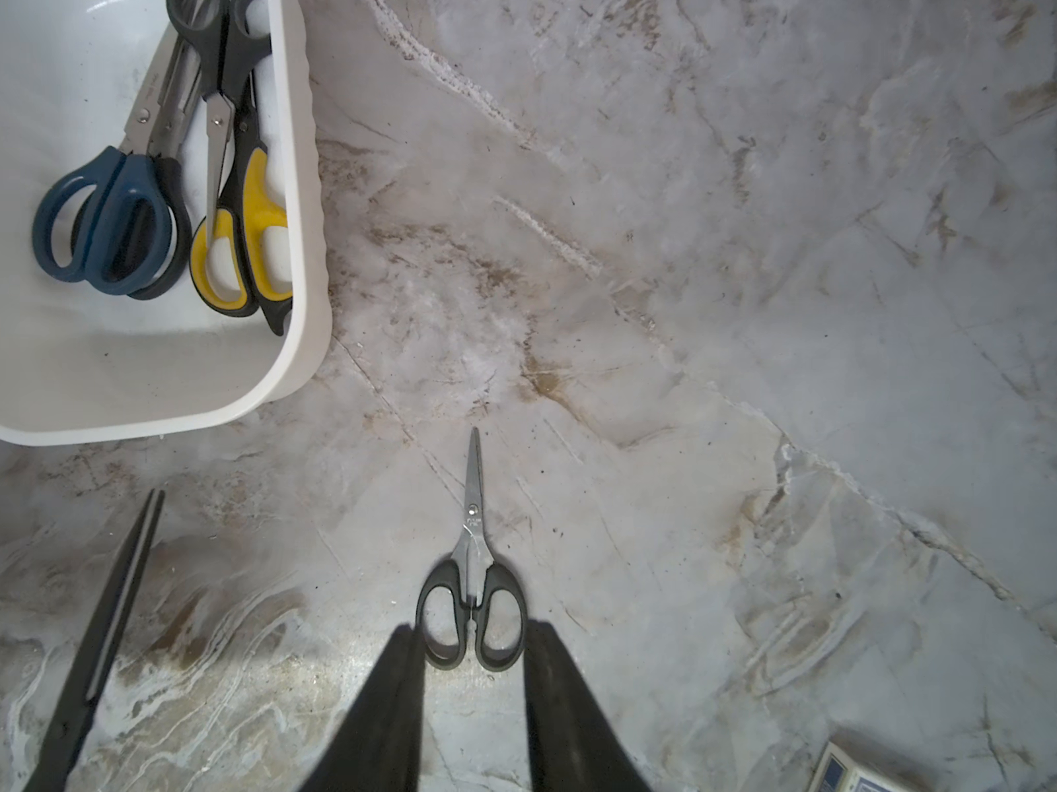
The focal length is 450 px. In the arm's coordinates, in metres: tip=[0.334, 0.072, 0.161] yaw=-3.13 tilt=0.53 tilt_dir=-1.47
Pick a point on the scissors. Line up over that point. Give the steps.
Scissors: at (469, 573)
Spot straight below the gripper: (493, 513)
Offset right in the image ≈ -0.012 m
Offset up in the image ≈ -0.030 m
Image right, in the arm's axes = (cos(yaw), sin(yaw)) = (cos(-3.13), sin(-3.13)) = (-1.000, -0.012)
Image up, in the arm's axes = (-sin(yaw), cos(yaw)) = (0.012, -1.000)
Move = offset right * image right + offset up * image up = -0.012 * (-1.000, -0.012) + (-0.030) * (0.012, -1.000) = (0.012, 0.030) m
Goal = tip + move = (0.334, 0.072) + (0.012, 0.030) = (0.346, 0.102) m
Distance to move = sqrt(0.012^2 + 0.030^2) = 0.032 m
Already lined up (within 0.02 m)? 0.032 >= 0.02, so no
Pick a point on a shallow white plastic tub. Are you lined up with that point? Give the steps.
Shallow white plastic tub: at (59, 364)
Spot straight below the gripper: (493, 513)
Offset right in the image ≈ -0.225 m
Offset up in the image ≈ 0.073 m
Image right, in the arm's axes = (cos(yaw), sin(yaw)) = (cos(-3.13), sin(-3.13)) = (-1.000, -0.012)
Image up, in the arm's axes = (-sin(yaw), cos(yaw)) = (0.012, -1.000)
Move = offset right * image right + offset up * image up = -0.225 * (-1.000, -0.012) + 0.073 * (0.012, -1.000) = (0.226, -0.070) m
Goal = tip + move = (0.334, 0.072) + (0.226, -0.070) = (0.560, 0.002) m
Distance to move = sqrt(0.226^2 + (-0.070)^2) = 0.237 m
Lined up (within 0.02 m)? 0.237 >= 0.02, so no
